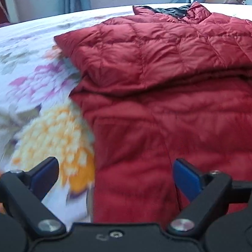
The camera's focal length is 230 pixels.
What's the z-distance of the red quilted jacket at (213,108) from the camera? Measure in centimetres. Leave out the unit.

22.1

Distance from camera to the point at (192,18) minus distance to the point at (3,89): what is it? Measure in centimetres. Leave out the unit.

12.1

Which is at a greater distance from the camera, the point at (145,144) or the point at (63,61)?

point at (63,61)

Tell me the distance from the viewpoint to the point at (109,138). Measure in centimetres. Leave out the unit.

19.6

Tell me how far into the scene the point at (245,104) sits, measured from the camera. Measure in centimetres. Leave out the unit.

22.4

Determine the distance from the red quilted jacket at (213,108) to the point at (3,89). Measure in centimetres. Leave out the unit.

29.3

